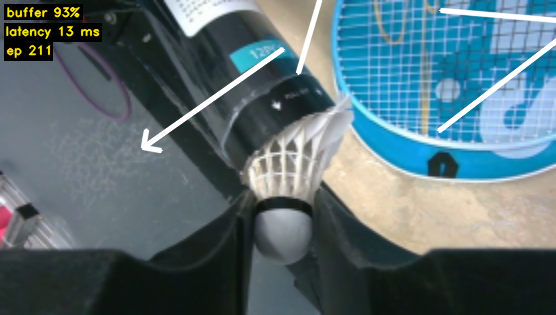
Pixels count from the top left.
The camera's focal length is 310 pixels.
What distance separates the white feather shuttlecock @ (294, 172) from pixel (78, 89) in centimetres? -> About 45.7 cm
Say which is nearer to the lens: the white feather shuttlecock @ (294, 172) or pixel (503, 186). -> The white feather shuttlecock @ (294, 172)
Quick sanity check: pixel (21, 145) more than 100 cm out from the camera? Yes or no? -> No
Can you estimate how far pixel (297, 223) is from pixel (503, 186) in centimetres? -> About 26.7 cm
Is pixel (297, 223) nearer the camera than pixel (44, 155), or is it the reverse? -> Pixel (297, 223)
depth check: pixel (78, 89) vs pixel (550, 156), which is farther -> Pixel (78, 89)
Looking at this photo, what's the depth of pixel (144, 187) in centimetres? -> About 48.2 cm
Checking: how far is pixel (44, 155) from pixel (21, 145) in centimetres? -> About 6.1 cm
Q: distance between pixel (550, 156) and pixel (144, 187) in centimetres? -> About 49.8 cm
